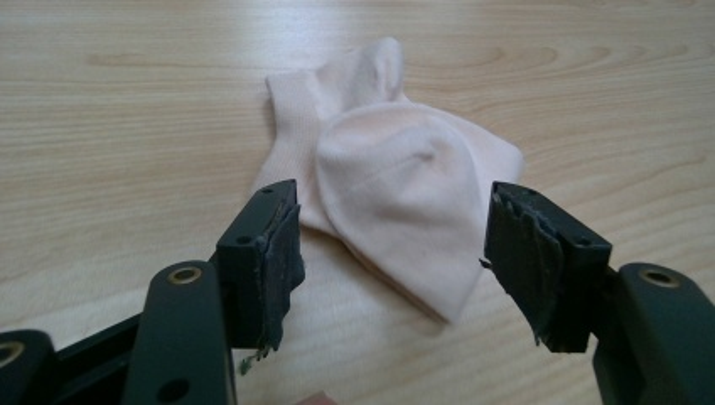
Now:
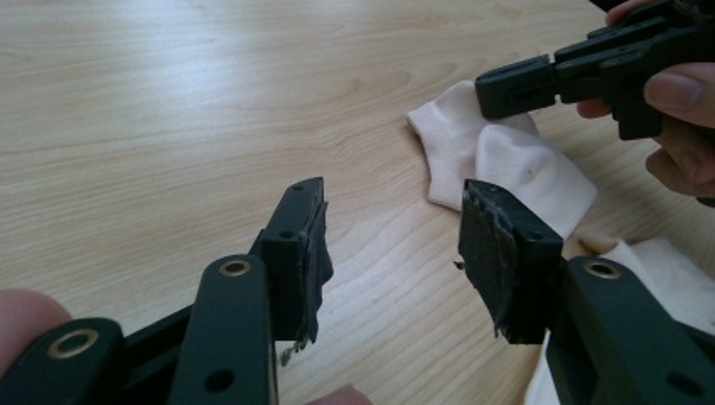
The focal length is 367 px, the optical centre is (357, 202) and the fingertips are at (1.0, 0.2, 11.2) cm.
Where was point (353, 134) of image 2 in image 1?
[491, 103]
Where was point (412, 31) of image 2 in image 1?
[563, 7]
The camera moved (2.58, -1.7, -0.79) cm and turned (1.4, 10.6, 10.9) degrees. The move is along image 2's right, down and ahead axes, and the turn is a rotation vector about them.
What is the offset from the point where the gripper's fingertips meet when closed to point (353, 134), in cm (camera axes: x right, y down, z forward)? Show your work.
Match in image 1: (491, 103)
Lens distortion: small
Without the rotation = (491, 103) rotated by (-1.4, -10.6, -10.9) degrees = (399, 100)
Shift in x = 399 - 353 = 46 px
Pixels from centre = 399 - 357 = 42 px
Depth = (focal length · move right - pixels from centre · move ahead) / shift = (367 · 2.58 - 42 · (-0.79)) / 46 = (946.86 - (-33.18)) / 46 = 980.04 / 46 = 21.3 cm
Right of the camera = (x - centre x) · depth / focal length = (353 - 357) · 21.3 / 367 = -0.2 cm
Down from the camera = (y - centre y) · depth / focal length = (134 - 202) · 21.3 / 367 = -3.9 cm
Offset = (right, down, depth) - fingertips = (-0.2, -3.9, 21.3) - (1.0, 0.2, 11.2) = (-1.2, -4.1, 10.1) cm
Would closing now pinch that exact spot? no
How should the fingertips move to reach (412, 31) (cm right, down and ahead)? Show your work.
Match in image 1: (563, 7)
Lens distortion: small
Without the rotation = (563, 7) rotated by (-1.4, -10.6, -10.9) degrees = (445, 5)
Shift in x = 445 - 412 = 33 px
Pixels from centre = 445 - 357 = 88 px
Depth = (focal length · move right - pixels from centre · move ahead) / shift = (367 · 2.58 - 88 · (-0.79)) / 33 = (946.86 - (-69.52)) / 33 = 1016.38 / 33 = 30.8 cm
Right of the camera = (x - centre x) · depth / focal length = (412 - 357) · 30.8 / 367 = 4.6 cm
Down from the camera = (y - centre y) · depth / focal length = (31 - 202) · 30.8 / 367 = -14.4 cm
Offset = (right, down, depth) - fingertips = (4.6, -14.4, 30.8) - (1.0, 0.2, 11.2) = (3.6, -14.6, 19.6) cm
Would closing now pinch that exact spot? no
